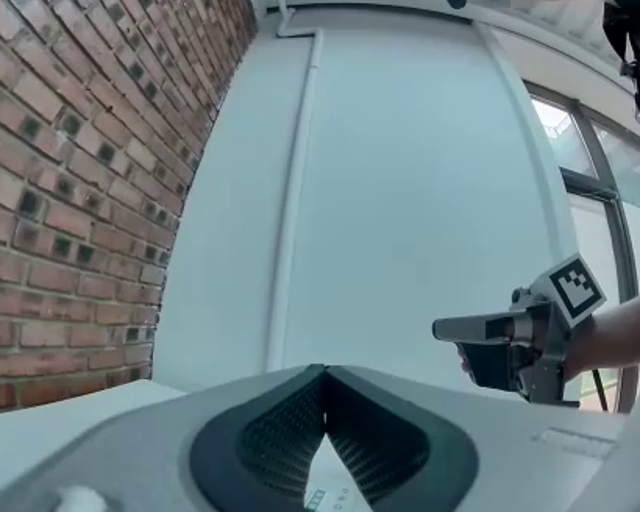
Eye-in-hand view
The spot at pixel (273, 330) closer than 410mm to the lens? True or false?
False.
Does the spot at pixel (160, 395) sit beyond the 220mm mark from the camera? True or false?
True.
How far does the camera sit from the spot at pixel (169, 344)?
Looks like 640mm.
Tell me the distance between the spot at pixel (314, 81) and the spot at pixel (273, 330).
Around 939mm.
